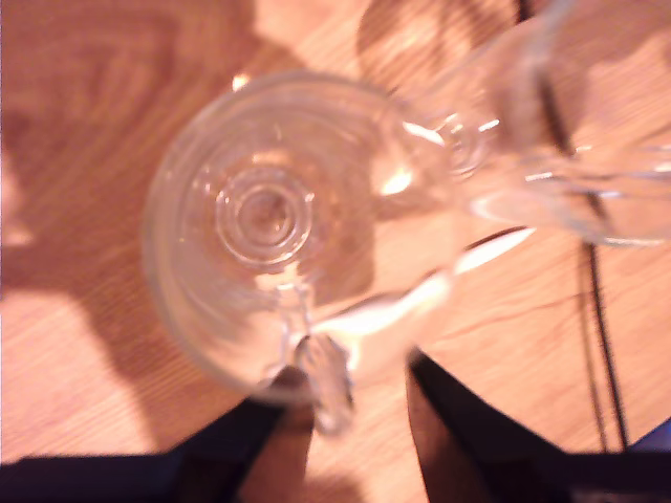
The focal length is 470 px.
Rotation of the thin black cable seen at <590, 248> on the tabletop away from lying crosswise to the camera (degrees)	82
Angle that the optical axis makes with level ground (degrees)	74
